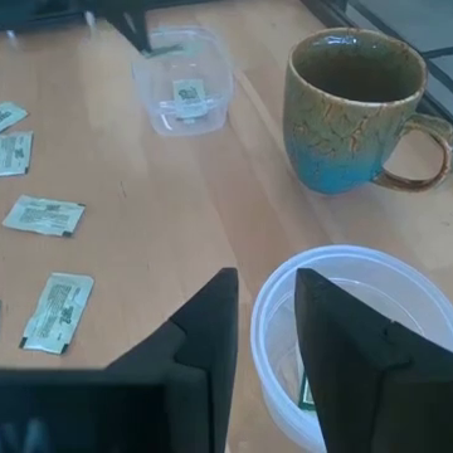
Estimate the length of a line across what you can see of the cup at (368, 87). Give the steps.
Real span ≈ 12.1 cm
Opposite edges: (367, 31), (372, 182)
Apparent span = sqrt((372 - 367)^2 + (182 - 31)^2) = 151 px
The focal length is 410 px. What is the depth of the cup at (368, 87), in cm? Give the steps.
Distance = focal length * real span / apparent span = 410 * 12.1 / 151 = 32.9 cm
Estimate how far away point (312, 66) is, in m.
0.33
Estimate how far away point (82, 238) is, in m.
0.34
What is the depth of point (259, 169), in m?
0.39
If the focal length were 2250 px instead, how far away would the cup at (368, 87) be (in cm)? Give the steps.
Distance = focal length * real span / apparent span = 2250 * 12.1 / 151 = 180.3 cm
